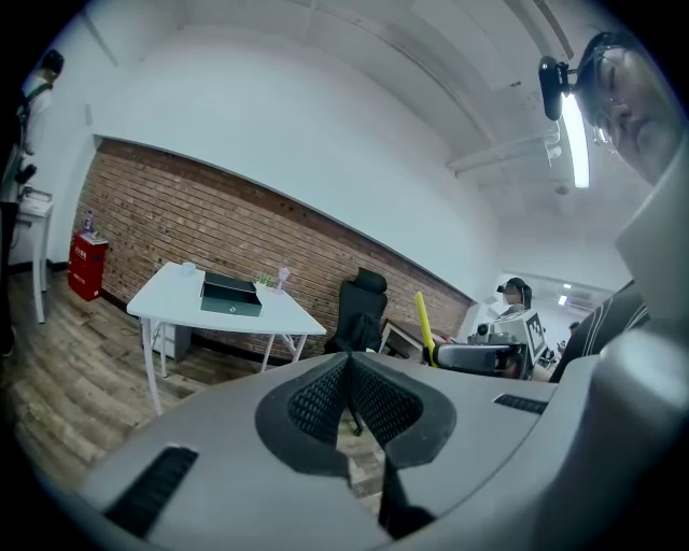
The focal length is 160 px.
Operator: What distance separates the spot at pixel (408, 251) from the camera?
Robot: 1.51 metres.
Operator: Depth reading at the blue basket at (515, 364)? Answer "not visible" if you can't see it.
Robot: not visible
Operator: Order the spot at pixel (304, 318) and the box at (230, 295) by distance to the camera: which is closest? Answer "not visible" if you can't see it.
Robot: The box at (230, 295).
